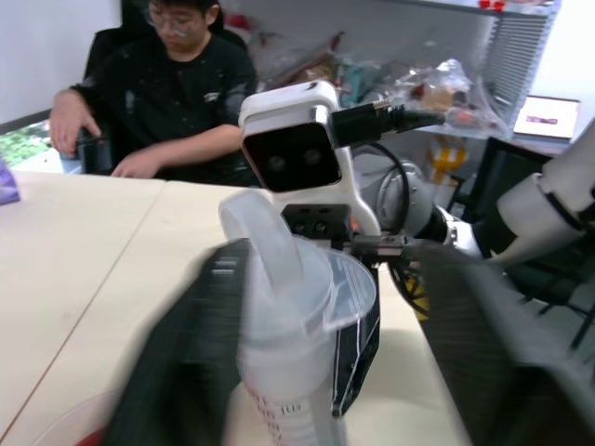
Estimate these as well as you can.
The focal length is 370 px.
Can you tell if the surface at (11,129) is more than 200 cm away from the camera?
no
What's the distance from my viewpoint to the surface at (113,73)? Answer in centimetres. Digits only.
97
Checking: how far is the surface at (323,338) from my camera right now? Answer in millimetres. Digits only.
101
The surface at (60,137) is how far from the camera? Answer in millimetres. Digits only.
876
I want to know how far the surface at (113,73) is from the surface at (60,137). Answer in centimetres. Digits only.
23
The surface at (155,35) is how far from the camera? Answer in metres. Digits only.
0.97
